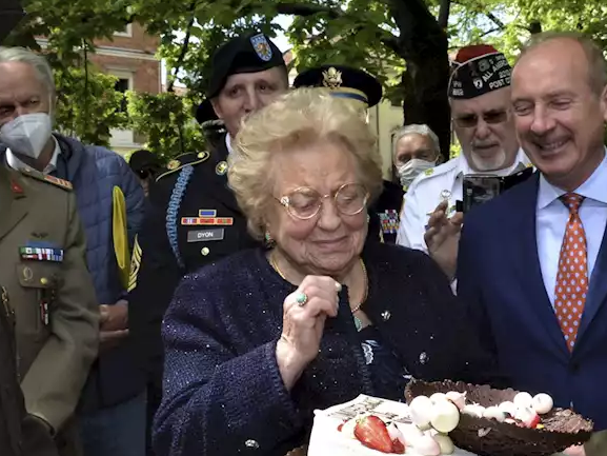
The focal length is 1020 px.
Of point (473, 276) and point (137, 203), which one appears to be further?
point (137, 203)

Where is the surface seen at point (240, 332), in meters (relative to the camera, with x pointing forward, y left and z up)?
(2.73, 0.17, -0.28)

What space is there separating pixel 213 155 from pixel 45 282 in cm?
105

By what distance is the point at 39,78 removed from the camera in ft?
16.5

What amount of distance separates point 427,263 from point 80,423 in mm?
2406

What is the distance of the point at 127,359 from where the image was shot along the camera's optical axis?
4.77m

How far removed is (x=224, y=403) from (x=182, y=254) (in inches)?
84.8

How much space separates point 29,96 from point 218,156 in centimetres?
102

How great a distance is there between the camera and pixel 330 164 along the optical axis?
2811 mm

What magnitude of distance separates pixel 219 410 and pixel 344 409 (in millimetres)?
319

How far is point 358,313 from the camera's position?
2.88m

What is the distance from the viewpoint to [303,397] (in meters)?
2.66

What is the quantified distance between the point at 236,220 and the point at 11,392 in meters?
2.35

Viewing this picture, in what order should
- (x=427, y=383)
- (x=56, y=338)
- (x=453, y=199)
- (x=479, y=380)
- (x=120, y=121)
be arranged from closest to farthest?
(x=427, y=383), (x=479, y=380), (x=56, y=338), (x=453, y=199), (x=120, y=121)

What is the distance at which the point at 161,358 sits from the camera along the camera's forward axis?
190 inches

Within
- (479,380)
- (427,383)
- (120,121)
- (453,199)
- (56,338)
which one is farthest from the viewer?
(120,121)

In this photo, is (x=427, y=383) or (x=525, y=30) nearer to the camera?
(x=427, y=383)

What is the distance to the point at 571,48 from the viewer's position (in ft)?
12.1

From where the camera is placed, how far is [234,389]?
2474mm

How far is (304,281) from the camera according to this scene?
2.45m

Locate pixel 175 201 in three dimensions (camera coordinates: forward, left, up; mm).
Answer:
(4664, 587, 119)

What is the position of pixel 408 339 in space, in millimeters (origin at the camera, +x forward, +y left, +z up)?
(2856, -294, -312)
